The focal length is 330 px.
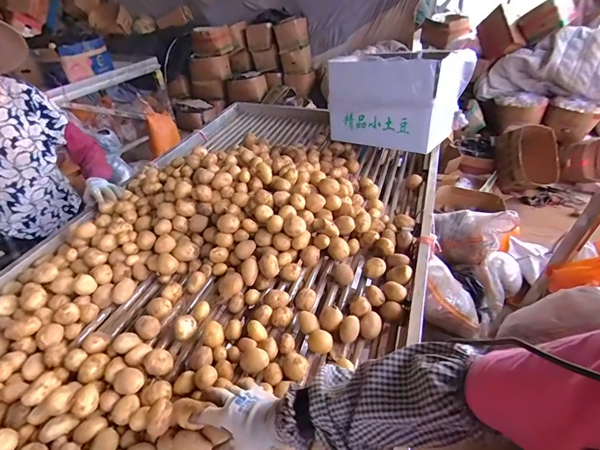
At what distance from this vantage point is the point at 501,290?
1.611 meters

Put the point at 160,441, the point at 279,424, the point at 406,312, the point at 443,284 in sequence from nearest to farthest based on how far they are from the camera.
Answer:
1. the point at 279,424
2. the point at 160,441
3. the point at 406,312
4. the point at 443,284

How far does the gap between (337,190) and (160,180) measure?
0.582 metres

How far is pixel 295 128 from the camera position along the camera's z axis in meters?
1.568

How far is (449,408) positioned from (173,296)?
651mm

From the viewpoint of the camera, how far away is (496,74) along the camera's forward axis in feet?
6.837

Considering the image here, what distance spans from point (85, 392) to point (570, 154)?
105.71 inches

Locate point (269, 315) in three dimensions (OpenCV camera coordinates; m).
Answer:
(-0.068, 0.201, 0.734)

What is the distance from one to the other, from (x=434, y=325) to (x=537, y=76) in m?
1.668

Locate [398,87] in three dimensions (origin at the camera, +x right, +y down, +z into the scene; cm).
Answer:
(29.8, -41.6, 100.4)

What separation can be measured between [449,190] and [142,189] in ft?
5.586

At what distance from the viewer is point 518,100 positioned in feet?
7.027

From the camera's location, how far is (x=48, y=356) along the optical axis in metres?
0.663

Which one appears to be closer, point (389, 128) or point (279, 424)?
point (279, 424)

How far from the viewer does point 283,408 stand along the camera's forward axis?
0.424 m

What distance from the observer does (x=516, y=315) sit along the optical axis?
4.280 ft

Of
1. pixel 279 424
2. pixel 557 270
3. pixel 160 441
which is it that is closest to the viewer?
pixel 279 424

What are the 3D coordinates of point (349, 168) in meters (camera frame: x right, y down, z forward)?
(0.174, -0.201, 1.177)

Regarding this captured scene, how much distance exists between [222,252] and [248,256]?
0.067m

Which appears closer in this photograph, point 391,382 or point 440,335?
point 391,382

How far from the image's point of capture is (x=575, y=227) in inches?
50.37

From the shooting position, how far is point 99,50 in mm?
2262

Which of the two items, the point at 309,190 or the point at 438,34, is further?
the point at 438,34
